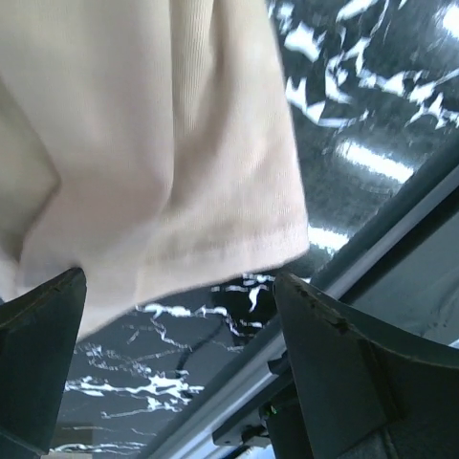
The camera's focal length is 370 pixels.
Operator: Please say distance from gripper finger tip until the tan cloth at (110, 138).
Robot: ~61 millimeters
